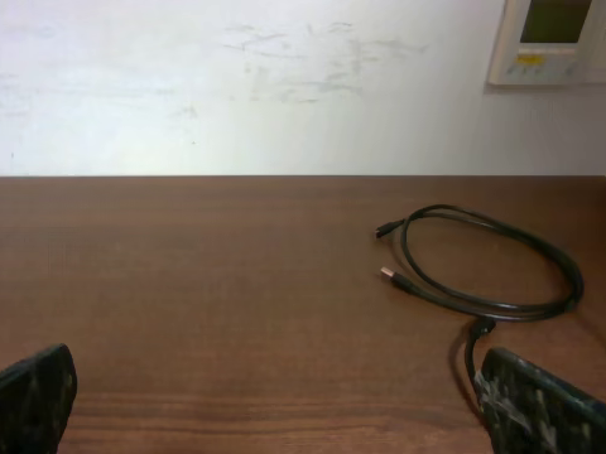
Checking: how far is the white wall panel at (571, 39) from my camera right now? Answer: 56.4 centimeters
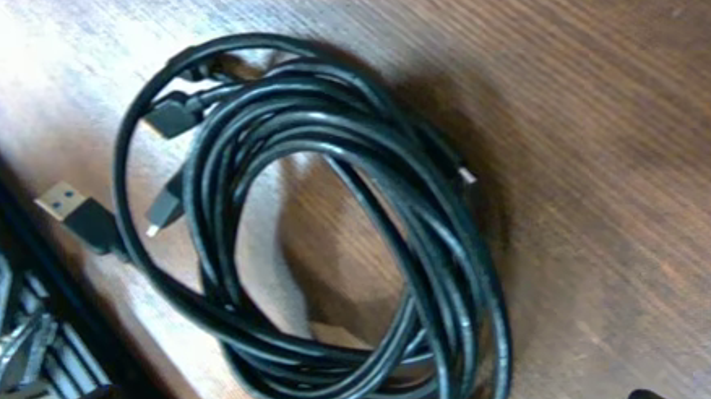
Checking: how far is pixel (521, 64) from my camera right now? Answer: 15.6 centimeters
